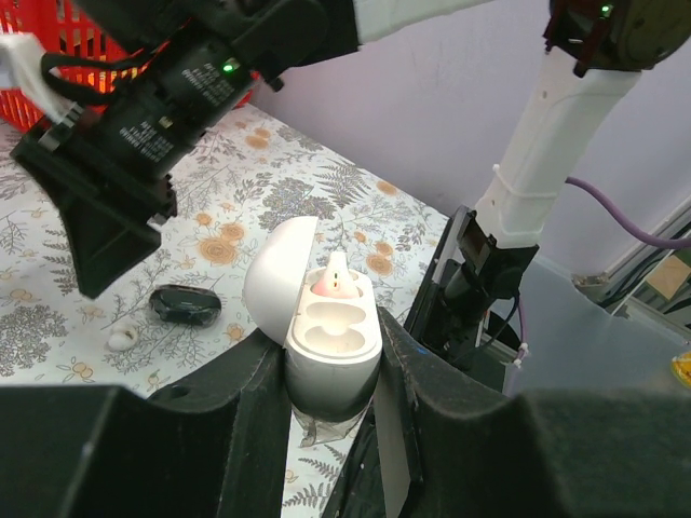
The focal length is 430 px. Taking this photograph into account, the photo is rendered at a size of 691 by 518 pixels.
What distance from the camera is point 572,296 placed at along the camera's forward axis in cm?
72.7

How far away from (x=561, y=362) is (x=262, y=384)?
613 millimetres

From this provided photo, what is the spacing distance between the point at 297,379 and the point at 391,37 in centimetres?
73.1

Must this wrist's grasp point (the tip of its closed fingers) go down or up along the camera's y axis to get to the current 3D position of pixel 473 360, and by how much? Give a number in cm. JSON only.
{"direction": "down", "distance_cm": 10.2}

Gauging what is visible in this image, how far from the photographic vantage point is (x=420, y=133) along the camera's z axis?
75.6 cm

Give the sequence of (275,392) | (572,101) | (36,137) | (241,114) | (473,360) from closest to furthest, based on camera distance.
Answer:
1. (275,392)
2. (36,137)
3. (572,101)
4. (473,360)
5. (241,114)

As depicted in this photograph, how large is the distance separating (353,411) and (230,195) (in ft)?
1.698

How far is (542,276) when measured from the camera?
2.426 ft

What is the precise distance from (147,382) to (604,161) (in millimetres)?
715

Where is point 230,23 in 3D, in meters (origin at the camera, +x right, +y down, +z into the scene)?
(-0.063, -0.142, 0.249)

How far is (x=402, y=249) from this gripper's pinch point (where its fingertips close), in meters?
0.500

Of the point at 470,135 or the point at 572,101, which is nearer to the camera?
the point at 572,101

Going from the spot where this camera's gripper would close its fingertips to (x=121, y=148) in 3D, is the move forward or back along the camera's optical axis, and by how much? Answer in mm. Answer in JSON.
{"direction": "forward", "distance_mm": 124}

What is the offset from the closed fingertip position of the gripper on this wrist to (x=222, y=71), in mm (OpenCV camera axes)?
(-72, -140, 120)

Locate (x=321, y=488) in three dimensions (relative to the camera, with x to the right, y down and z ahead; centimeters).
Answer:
(-1.3, 18.6, 34.7)

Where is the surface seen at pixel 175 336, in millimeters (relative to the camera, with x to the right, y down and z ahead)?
(-153, 69, 399)

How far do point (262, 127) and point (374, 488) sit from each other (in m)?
0.753

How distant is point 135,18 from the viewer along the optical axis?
23.5 centimetres

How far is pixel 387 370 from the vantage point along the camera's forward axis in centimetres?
8.9

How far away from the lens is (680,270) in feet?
2.765

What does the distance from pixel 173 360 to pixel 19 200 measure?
25.3 centimetres

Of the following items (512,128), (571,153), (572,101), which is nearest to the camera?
(572,101)

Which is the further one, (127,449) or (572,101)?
(572,101)

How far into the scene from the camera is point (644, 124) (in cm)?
62.3

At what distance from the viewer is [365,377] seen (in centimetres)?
8.5

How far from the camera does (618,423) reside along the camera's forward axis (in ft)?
0.105
